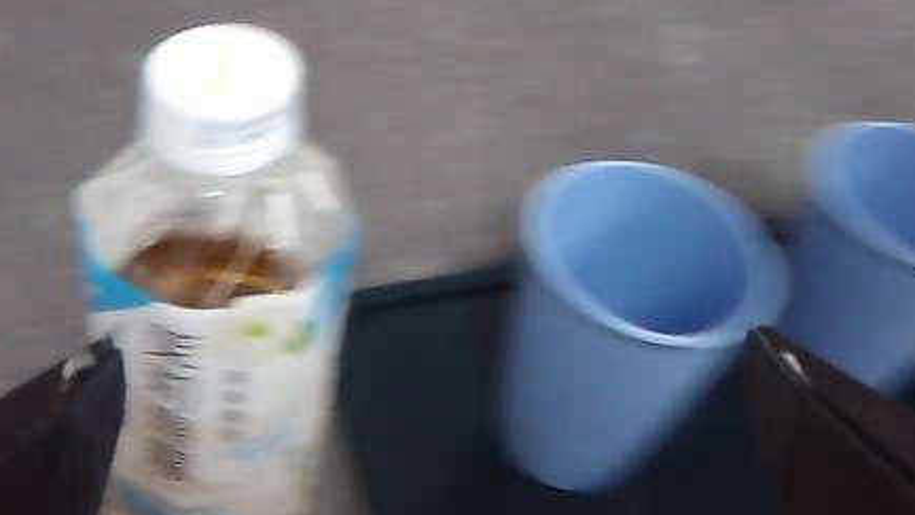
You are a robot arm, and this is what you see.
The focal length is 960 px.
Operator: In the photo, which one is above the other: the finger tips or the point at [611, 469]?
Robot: the finger tips
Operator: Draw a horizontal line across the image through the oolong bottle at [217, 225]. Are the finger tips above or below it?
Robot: below
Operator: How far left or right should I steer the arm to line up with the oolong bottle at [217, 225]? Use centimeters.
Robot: 4.9 centimeters left
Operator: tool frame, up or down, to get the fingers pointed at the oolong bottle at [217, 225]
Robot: down
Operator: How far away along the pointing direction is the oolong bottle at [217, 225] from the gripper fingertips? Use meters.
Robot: 0.082 meters
